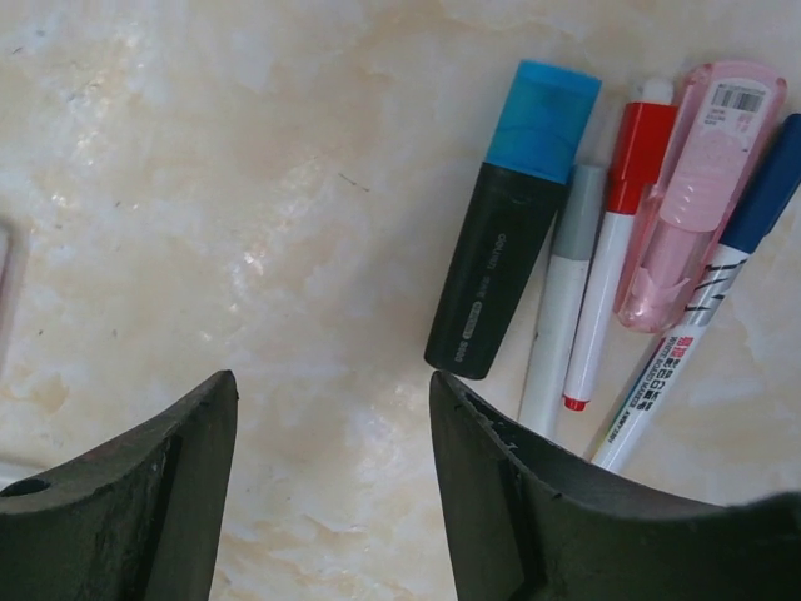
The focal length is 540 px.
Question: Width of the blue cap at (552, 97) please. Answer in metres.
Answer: 0.025

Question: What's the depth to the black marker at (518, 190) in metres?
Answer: 0.170

